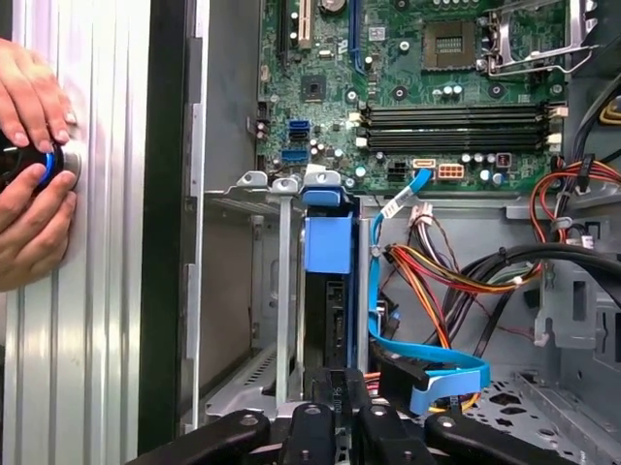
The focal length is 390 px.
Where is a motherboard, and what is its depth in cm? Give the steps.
Pixel: (380, 91)
Edge pixels: (259, 97), (565, 97)
Size in the image = 565 - 259 = 306 px
True size ≈ 24.6 cm
Distance = focal length * true size / size in the image = 390 * 24.6 / 306 = 31.4 cm
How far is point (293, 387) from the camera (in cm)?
19.0
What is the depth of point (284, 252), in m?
0.189
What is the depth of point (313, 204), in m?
0.182
